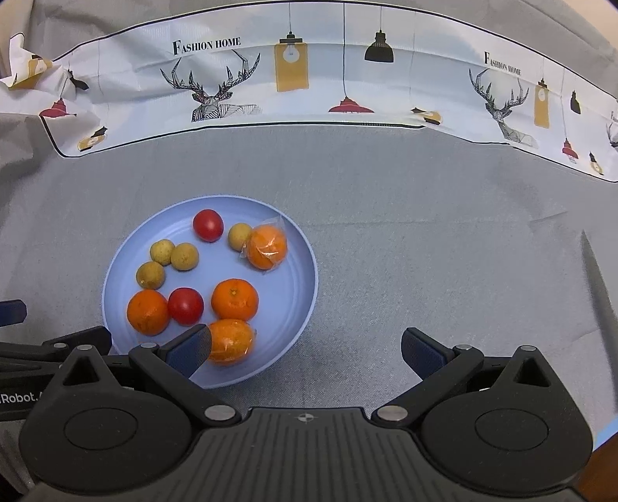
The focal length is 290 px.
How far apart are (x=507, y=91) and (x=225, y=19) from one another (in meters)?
0.612

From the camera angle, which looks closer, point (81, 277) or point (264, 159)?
point (81, 277)

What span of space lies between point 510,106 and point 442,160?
0.352 m

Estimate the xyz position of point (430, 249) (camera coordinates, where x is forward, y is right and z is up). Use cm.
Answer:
(29.7, 13.1, 0.3)

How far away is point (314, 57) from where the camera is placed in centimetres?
46.1

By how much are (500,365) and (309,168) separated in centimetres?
32.8

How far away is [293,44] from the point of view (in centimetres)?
44.0

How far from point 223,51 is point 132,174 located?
0.286 metres

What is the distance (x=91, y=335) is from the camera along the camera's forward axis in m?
0.094

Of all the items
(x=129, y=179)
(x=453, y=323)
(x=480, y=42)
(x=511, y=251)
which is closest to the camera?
(x=453, y=323)

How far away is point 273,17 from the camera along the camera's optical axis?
1.307 ft

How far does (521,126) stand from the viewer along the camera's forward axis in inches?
20.23

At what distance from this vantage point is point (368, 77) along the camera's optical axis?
490 mm

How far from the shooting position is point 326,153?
1.262 feet

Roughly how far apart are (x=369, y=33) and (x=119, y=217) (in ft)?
1.703

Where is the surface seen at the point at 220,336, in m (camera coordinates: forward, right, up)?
(0.199, -0.065, -0.061)

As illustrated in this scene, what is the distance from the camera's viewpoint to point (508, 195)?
363 millimetres

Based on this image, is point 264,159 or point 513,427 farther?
point 264,159

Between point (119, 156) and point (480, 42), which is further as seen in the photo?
point (480, 42)

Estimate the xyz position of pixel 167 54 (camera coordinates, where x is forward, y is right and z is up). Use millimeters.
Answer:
(404, -261, 367)

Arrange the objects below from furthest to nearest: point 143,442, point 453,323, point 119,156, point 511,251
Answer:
point 119,156 → point 511,251 → point 453,323 → point 143,442

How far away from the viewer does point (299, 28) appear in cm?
41.9

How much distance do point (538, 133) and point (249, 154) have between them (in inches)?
26.90
